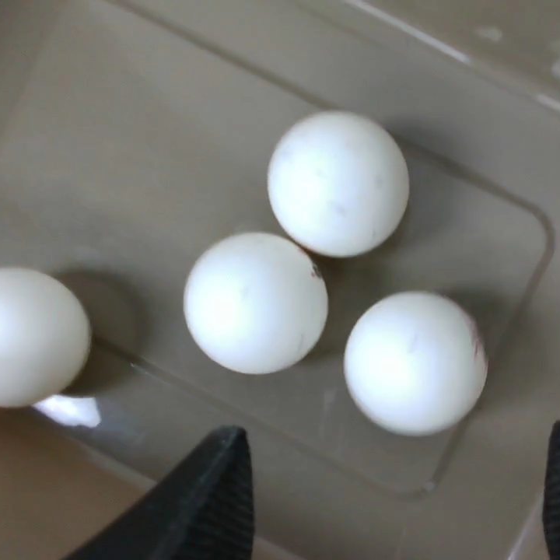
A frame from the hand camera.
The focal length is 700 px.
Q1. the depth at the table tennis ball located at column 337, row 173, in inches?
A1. It's 7.3 in away.

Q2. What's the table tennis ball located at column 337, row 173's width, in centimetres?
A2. roughly 3.9 cm

